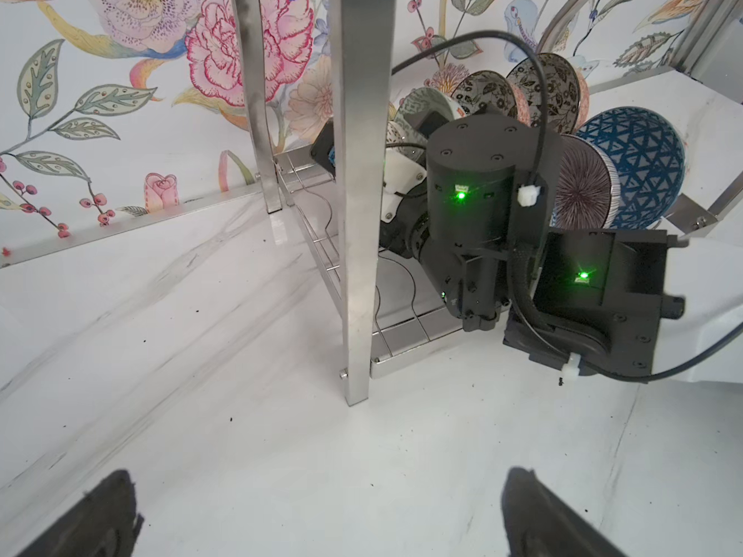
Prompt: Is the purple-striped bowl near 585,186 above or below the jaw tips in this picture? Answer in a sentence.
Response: In the picture, the purple-striped bowl near 585,186 is above the jaw tips.

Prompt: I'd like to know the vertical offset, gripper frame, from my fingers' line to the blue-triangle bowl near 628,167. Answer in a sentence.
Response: Looking through the wrist camera, the vertical separation between the gripper's forward line and the blue-triangle bowl near 628,167 is 15 mm up.

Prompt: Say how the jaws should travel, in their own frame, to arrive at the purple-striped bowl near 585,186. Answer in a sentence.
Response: To land the fingertips on the purple-striped bowl near 585,186, translate the gripper 263 mm right, 0 mm up and 298 mm forward.

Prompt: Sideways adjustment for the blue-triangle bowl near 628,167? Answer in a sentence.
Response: The TCP must translate sideways to align with the blue-triangle bowl near 628,167, by 305 mm right.

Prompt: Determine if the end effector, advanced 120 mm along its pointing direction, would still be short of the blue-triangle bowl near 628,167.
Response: yep

